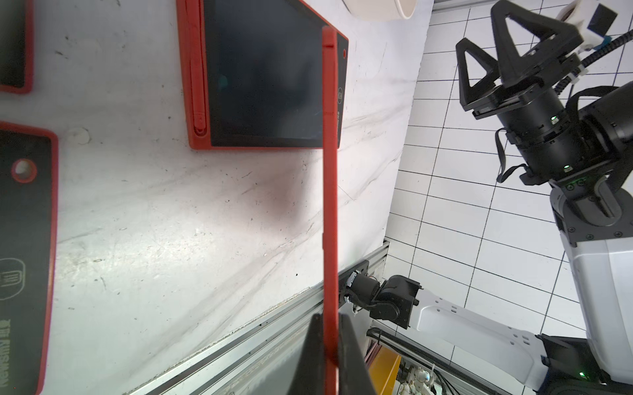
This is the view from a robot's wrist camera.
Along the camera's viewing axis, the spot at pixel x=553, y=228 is 55 cm out.
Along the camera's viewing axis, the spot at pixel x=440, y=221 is 69 cm out.
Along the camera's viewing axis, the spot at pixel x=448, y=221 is 67 cm out.
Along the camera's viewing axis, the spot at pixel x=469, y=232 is 65 cm out.
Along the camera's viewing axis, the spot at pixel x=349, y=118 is 38 cm out.
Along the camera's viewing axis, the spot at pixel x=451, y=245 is 67 cm out.
